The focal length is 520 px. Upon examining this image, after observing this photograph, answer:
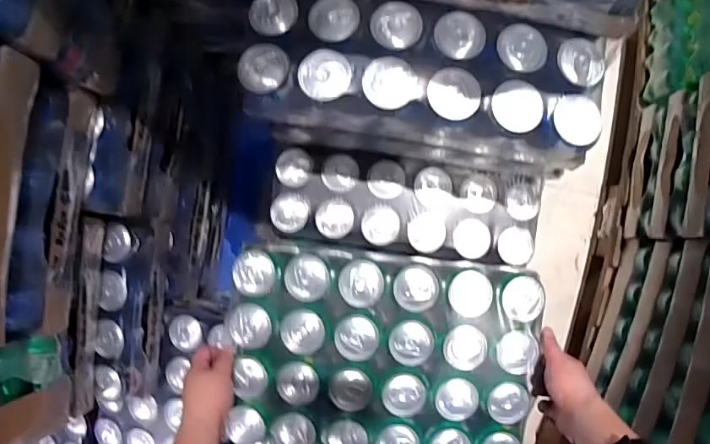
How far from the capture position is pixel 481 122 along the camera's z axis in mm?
525

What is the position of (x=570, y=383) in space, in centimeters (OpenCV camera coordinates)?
(23.6, 17.3, 51.8)

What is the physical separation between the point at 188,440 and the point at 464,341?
34.6cm

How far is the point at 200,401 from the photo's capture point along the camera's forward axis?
536 millimetres

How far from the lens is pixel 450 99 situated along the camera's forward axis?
1.676 feet

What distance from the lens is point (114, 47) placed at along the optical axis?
51.4cm

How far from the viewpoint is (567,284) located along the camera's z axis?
1096 millimetres

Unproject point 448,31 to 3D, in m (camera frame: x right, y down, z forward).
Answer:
(0.096, -0.201, 0.517)

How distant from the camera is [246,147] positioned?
0.98 metres

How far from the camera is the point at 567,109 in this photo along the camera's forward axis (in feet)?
1.65

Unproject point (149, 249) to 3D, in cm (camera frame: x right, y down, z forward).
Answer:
(-28.7, 3.4, 69.1)

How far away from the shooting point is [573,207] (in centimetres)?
110.8

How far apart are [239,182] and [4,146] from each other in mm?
616

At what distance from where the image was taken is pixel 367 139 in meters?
0.72

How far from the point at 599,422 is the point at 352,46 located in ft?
1.52
